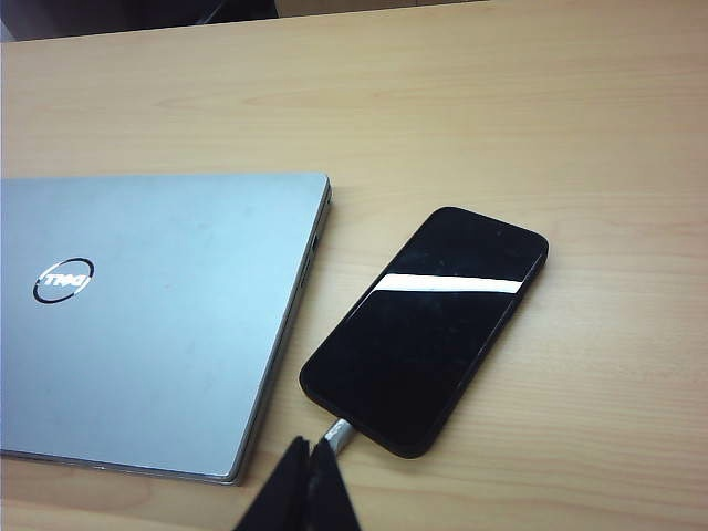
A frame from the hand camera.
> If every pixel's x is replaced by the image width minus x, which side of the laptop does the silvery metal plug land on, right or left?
Left.
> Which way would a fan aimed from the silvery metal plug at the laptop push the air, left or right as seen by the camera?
Left.
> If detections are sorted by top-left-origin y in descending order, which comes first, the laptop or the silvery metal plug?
The silvery metal plug.
